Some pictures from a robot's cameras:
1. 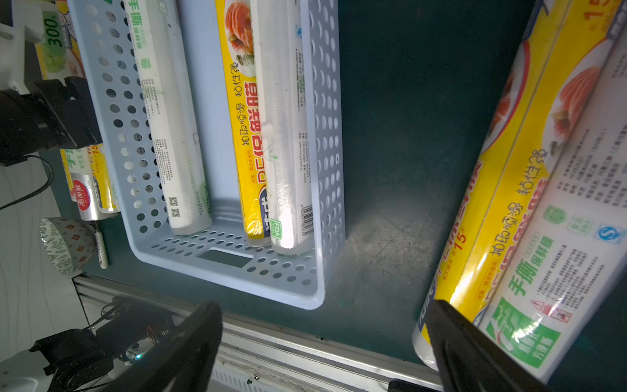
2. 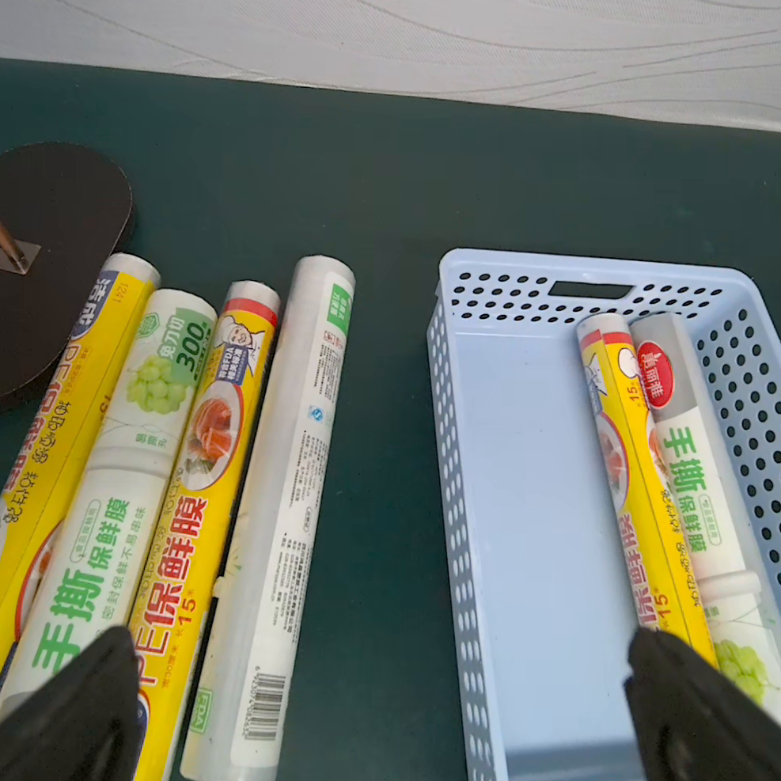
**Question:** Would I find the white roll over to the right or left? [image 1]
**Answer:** left

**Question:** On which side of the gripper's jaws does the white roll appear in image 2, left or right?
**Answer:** left

